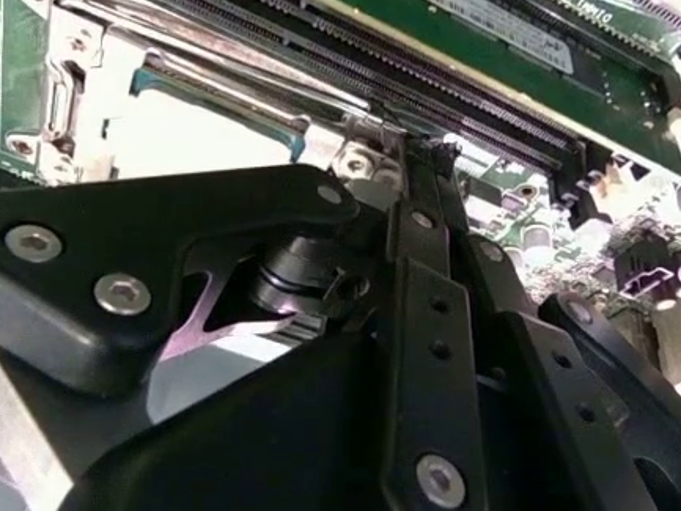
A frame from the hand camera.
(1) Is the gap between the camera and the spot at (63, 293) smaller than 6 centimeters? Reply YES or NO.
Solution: NO
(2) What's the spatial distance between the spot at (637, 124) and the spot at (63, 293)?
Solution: They're about 97 millimeters apart.
